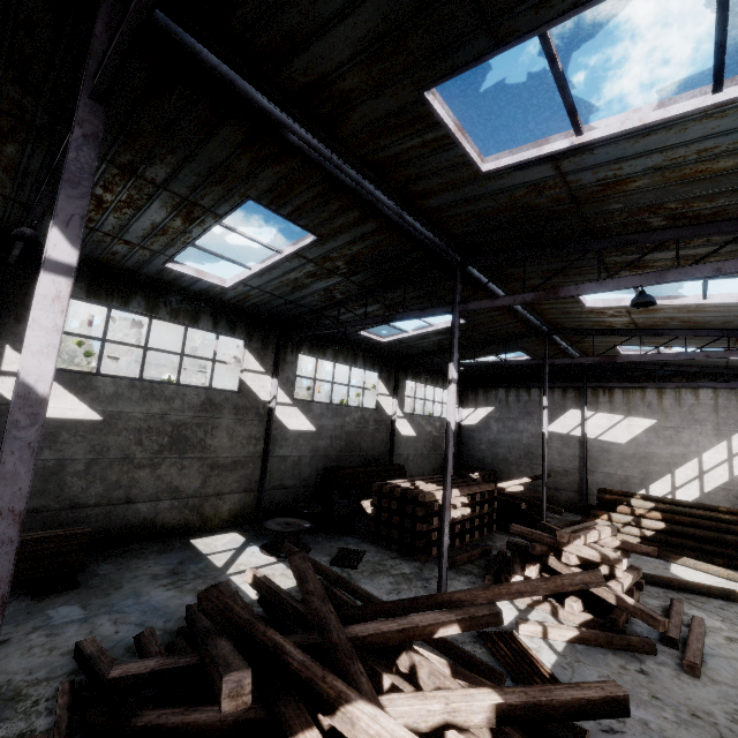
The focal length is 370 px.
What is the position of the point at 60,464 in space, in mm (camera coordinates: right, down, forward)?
(-8177, 2522, 9781)

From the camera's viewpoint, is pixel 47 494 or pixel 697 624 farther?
pixel 47 494

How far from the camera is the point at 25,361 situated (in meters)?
3.41

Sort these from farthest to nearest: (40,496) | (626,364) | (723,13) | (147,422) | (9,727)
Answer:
(626,364) > (147,422) > (40,496) > (9,727) > (723,13)

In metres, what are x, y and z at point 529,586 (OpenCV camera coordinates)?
(2.39, 3.22, 5.47)

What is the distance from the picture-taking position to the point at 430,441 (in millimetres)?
23547

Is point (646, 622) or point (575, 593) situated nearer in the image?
point (646, 622)

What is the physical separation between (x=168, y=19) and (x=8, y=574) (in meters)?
6.20

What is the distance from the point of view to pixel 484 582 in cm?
1027

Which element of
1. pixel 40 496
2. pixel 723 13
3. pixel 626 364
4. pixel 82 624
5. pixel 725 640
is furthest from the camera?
pixel 626 364

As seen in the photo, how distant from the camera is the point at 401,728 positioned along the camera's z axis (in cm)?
333

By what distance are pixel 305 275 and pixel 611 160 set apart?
7814mm

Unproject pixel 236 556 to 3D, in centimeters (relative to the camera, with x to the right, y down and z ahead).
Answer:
(-383, 543, 1070)

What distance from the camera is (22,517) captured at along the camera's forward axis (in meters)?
3.36

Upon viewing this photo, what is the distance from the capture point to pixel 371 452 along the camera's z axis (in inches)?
757

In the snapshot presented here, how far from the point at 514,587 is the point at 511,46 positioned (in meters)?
7.02

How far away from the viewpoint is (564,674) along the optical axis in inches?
260

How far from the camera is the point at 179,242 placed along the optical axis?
932 centimetres

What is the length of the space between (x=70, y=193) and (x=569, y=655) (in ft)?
34.9

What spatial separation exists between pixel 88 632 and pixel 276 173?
906 cm

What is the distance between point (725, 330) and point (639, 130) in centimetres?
1108

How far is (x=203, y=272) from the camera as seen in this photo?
443 inches

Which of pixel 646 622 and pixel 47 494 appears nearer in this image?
pixel 646 622
